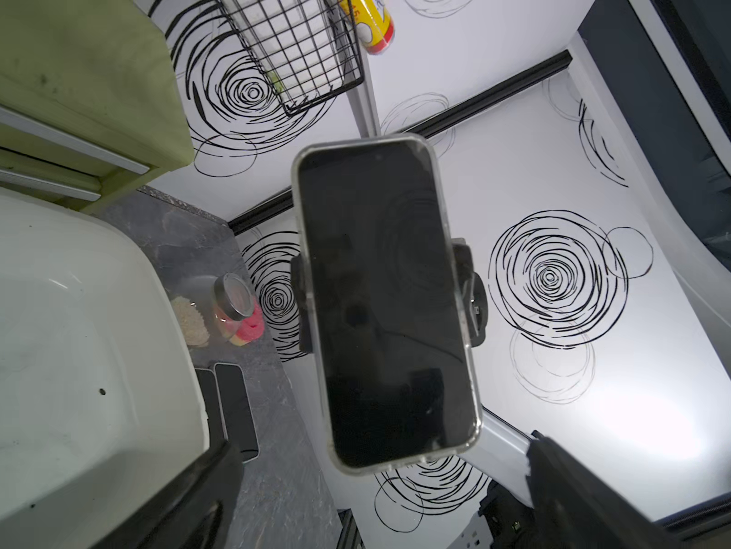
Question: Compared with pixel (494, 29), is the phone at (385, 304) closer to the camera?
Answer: Yes.

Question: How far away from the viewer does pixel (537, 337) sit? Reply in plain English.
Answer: Pixel (537, 337) has a depth from the camera of 70.7 centimeters.

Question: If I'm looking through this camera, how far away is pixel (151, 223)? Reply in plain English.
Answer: The distance between the lens and pixel (151, 223) is 51.7 centimeters.

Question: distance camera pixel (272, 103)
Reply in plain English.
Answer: Seen from the camera, pixel (272, 103) lies at a depth of 54.9 centimeters.

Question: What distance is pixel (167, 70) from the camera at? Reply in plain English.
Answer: Pixel (167, 70) sits 33.8 centimeters from the camera.

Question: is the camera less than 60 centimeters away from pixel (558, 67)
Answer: No.

